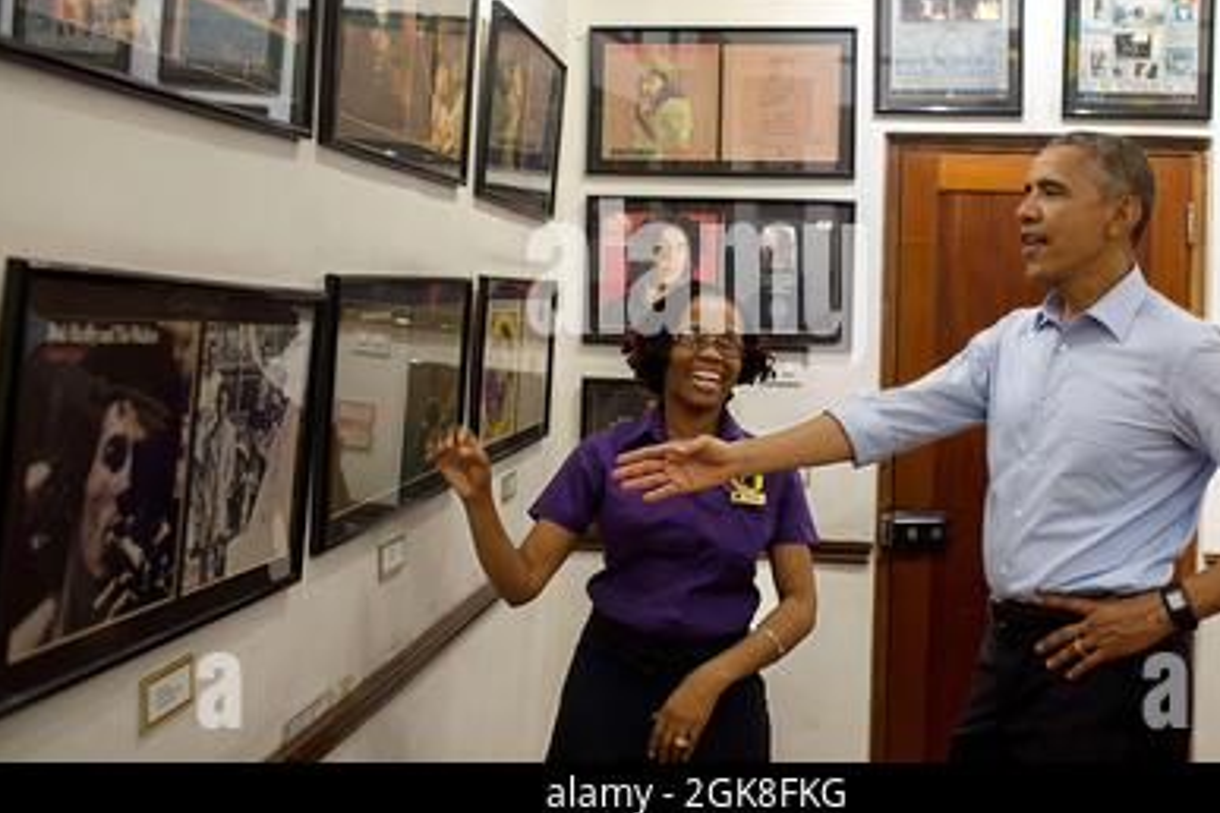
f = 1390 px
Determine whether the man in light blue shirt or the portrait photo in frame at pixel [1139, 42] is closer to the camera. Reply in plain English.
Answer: The nearer one is the man in light blue shirt.
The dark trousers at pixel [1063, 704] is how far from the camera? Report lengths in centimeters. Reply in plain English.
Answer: Estimated at 230 cm.
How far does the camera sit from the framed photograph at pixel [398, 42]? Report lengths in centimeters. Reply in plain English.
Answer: About 236 cm.
